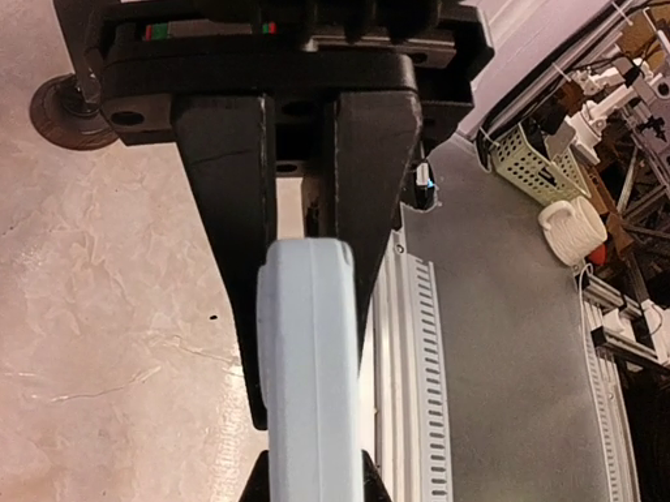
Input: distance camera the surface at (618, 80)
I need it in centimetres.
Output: 105.7 centimetres.
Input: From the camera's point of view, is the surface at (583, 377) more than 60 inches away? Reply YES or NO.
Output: NO.
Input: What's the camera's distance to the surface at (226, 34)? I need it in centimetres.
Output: 9.0 centimetres.
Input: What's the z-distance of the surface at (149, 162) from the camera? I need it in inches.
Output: 14.8 inches.
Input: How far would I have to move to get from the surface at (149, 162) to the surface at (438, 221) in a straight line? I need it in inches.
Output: 14.2 inches.
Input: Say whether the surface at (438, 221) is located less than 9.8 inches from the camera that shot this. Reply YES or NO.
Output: NO.
